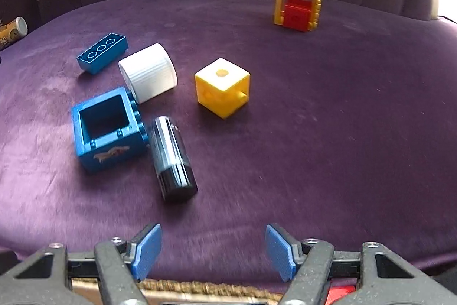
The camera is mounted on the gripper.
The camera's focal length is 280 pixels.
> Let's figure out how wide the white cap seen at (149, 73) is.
I'd estimate 4.7 cm.
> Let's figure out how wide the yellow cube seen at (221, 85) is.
I'd estimate 5.1 cm.
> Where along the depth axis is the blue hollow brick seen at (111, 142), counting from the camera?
Depth: 21.2 cm.
